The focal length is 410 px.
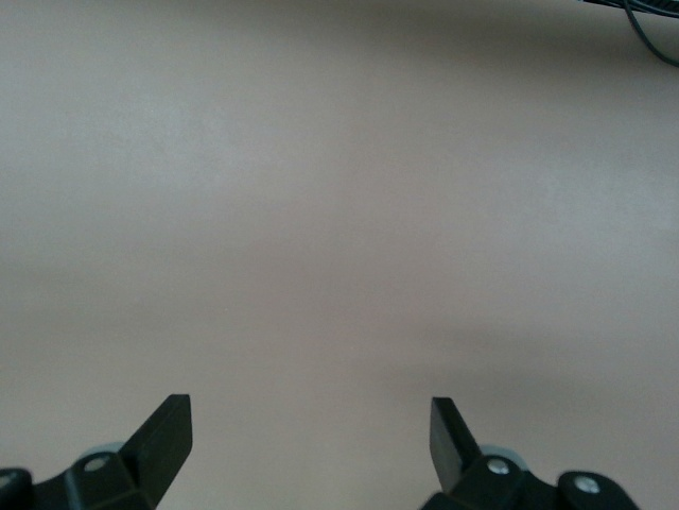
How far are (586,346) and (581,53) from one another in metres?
0.423

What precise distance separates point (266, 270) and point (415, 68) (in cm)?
35.7

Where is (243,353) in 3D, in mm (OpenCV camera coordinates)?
(-148, 145, 616)

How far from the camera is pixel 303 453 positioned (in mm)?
631

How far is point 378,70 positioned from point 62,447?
0.743 meters

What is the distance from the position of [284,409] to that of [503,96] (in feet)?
1.836

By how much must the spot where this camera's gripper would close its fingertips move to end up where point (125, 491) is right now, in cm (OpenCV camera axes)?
(-4.0, -0.4, -6.8)

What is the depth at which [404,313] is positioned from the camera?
0.609 metres

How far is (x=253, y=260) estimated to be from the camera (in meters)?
0.603

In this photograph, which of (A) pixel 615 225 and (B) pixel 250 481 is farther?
(B) pixel 250 481

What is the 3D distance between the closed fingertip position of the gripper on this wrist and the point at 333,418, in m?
0.498

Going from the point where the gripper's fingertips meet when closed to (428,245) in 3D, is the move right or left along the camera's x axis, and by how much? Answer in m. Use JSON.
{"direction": "right", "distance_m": 0.136}

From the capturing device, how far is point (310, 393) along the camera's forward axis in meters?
0.622

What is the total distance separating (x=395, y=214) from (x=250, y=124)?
0.242 meters

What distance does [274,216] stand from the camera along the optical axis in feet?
1.956

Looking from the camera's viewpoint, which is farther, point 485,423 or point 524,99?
point 485,423

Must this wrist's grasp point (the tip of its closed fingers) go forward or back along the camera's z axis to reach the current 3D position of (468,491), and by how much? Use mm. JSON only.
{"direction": "back", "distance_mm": 68}

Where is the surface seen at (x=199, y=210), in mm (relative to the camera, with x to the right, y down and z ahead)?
(-207, -67, 596)

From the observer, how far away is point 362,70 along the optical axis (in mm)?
575

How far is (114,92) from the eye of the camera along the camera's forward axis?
22.85 inches

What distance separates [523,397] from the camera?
620 millimetres

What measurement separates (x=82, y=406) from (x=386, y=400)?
468 millimetres

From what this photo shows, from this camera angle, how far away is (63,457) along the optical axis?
0.635 m

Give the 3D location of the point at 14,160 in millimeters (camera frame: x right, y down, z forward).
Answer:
(-476, -139, 591)

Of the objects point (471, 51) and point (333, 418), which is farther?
point (333, 418)
